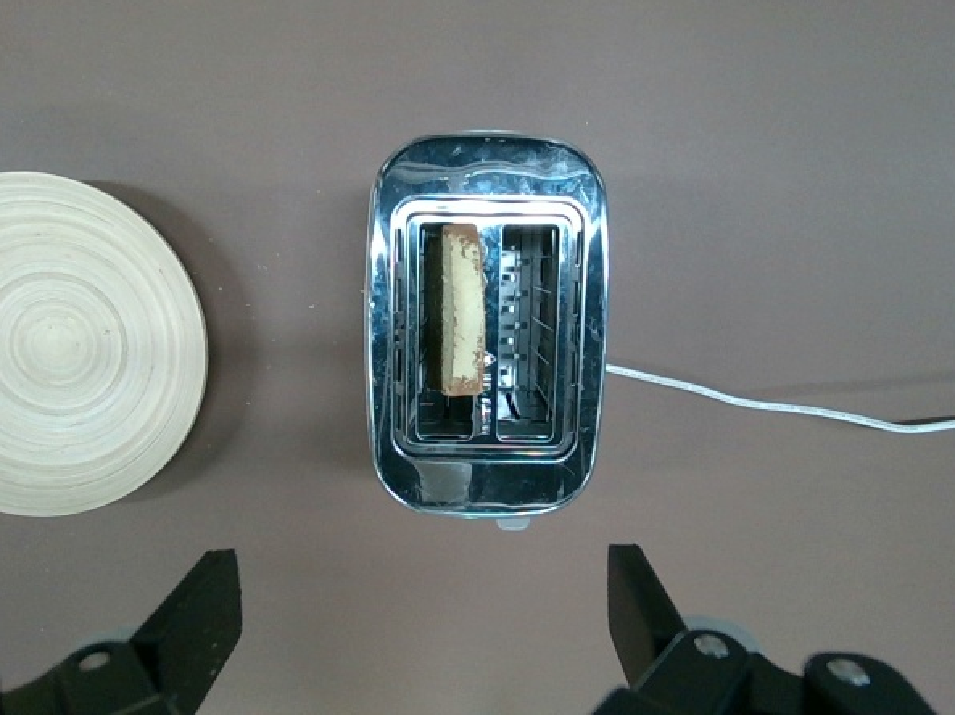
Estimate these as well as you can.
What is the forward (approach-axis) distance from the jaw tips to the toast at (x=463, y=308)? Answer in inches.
8.0 in.

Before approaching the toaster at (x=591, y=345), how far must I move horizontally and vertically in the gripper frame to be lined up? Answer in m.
Right by 0.095 m / up by 0.022 m.

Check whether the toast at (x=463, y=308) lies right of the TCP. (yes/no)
Yes.

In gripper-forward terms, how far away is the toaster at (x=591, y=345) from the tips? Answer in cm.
24.5 cm.

